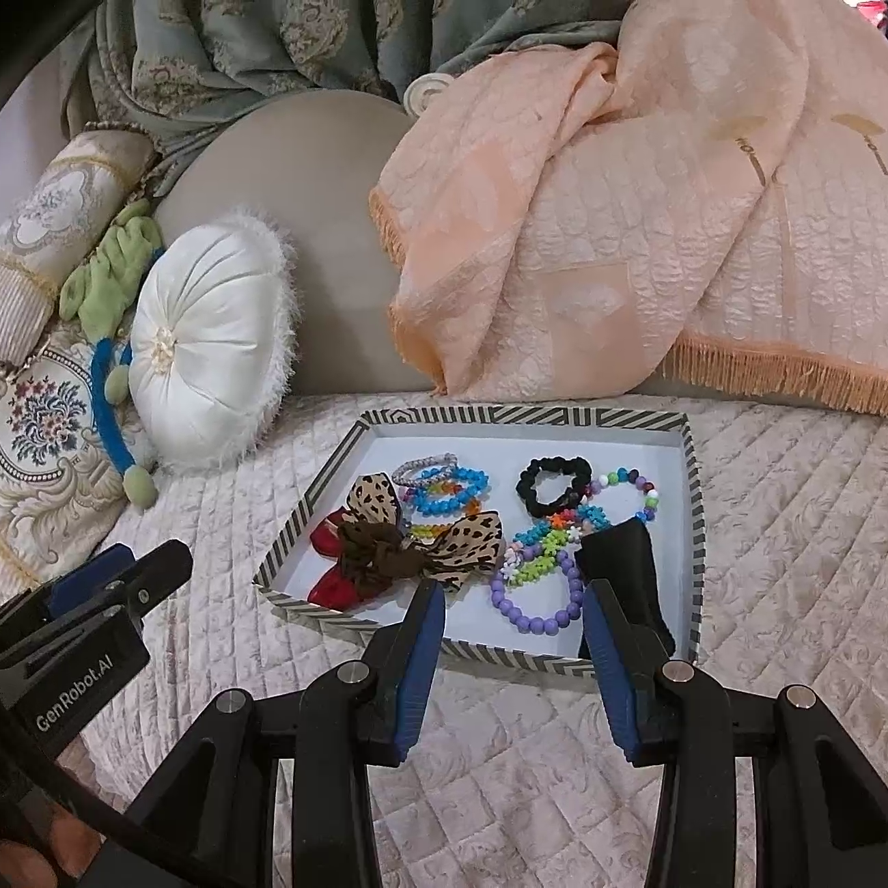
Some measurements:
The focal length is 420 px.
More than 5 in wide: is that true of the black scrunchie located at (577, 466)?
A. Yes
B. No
B. No
